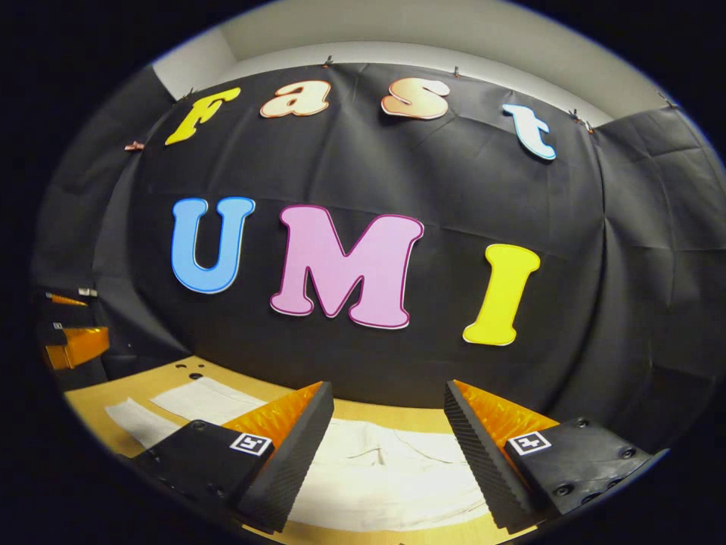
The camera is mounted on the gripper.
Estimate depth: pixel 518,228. 0.54 m.
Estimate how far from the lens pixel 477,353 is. 0.57 m.
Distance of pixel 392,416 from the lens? 0.57 m.
